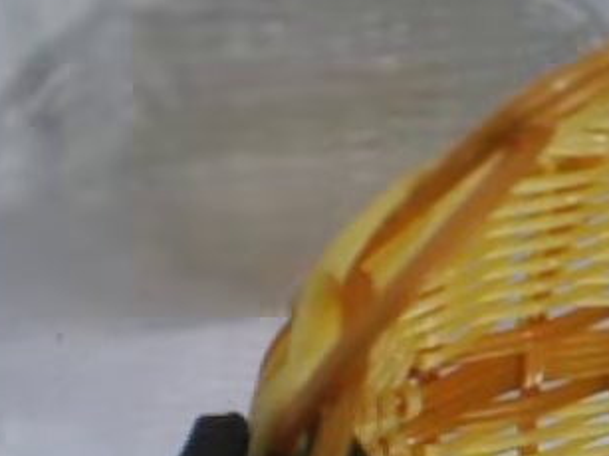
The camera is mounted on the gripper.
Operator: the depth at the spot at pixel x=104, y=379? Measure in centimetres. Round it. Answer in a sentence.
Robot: Looking through the camera, the spot at pixel x=104, y=379 is about 21 cm away.
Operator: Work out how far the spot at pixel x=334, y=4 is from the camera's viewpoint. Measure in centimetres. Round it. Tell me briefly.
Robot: The depth of the spot at pixel x=334, y=4 is 21 cm.
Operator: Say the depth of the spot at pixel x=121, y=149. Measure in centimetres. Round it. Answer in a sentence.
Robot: From the viewpoint of this photo, the spot at pixel x=121, y=149 is 20 cm away.
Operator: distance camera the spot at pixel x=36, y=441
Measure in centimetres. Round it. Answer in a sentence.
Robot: Measured from the camera, the spot at pixel x=36, y=441 is 20 cm away.
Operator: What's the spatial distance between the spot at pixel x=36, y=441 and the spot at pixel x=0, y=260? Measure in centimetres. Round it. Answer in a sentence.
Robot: The distance separating the spot at pixel x=36, y=441 and the spot at pixel x=0, y=260 is roughly 4 cm.
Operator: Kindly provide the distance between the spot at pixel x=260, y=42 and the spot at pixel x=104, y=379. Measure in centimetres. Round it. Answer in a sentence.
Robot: The spot at pixel x=260, y=42 and the spot at pixel x=104, y=379 are 8 cm apart.
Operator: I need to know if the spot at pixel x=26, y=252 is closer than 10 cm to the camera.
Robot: no
